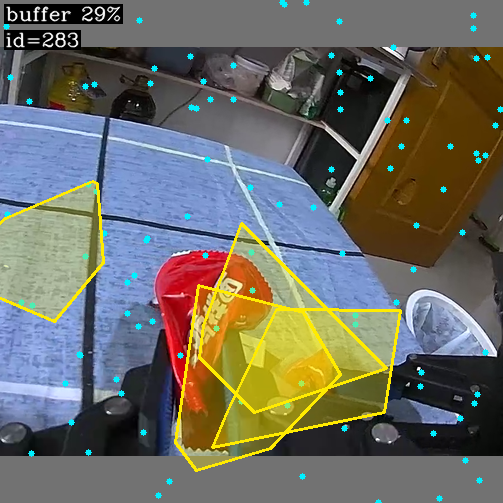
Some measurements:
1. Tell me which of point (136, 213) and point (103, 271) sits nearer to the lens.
point (103, 271)
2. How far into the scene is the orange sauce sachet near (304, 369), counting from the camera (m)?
0.208
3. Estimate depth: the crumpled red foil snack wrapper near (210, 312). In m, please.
0.115
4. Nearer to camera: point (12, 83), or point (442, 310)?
point (442, 310)
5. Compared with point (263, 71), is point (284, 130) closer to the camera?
no
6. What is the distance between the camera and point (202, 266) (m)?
0.133
